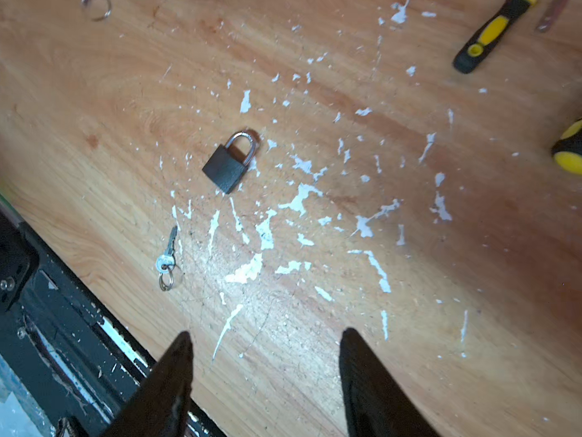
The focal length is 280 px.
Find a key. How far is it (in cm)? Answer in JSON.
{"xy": [165, 262], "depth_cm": 26.2}
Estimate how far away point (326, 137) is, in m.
0.23
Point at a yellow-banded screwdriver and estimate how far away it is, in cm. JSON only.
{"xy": [484, 40], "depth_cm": 19.2}
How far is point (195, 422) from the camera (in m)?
0.24
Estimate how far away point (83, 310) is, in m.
0.29
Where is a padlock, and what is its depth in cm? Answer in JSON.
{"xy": [223, 168], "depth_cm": 24.2}
